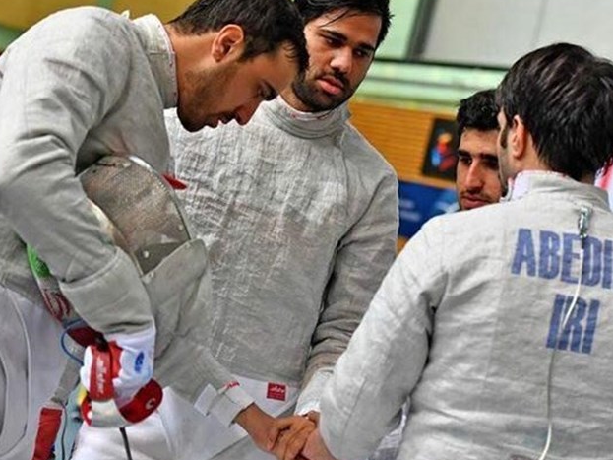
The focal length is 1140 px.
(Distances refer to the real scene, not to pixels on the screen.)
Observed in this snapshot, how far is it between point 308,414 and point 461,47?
13.4 ft

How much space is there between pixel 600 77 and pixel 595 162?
13 centimetres

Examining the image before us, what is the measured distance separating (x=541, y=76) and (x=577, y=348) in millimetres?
420

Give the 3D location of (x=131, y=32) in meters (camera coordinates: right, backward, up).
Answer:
(-0.27, -1.76, 0.31)

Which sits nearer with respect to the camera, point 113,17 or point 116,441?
point 113,17

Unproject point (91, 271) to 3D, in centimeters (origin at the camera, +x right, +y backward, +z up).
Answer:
(-30, -160, -6)

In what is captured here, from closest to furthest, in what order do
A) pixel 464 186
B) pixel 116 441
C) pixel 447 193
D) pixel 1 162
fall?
pixel 1 162 < pixel 116 441 < pixel 464 186 < pixel 447 193

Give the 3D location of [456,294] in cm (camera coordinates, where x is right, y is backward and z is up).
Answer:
(21, -163, -9)

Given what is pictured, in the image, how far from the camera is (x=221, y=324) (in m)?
2.24

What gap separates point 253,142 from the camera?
2.33 metres

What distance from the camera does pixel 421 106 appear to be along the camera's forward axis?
5.74m

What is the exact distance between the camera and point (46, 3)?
5146 mm

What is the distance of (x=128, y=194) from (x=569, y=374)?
695 millimetres

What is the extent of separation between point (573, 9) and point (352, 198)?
3597 mm

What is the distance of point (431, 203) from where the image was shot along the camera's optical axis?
550 centimetres

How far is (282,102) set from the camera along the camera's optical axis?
235 cm

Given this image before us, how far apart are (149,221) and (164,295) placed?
0.12 metres

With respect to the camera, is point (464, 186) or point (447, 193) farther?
point (447, 193)

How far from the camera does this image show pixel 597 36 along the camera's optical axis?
5.40 m

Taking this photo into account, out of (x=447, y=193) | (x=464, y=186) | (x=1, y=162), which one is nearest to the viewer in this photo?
(x=1, y=162)

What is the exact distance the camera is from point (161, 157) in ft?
6.11

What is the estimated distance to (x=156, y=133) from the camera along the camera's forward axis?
1821mm
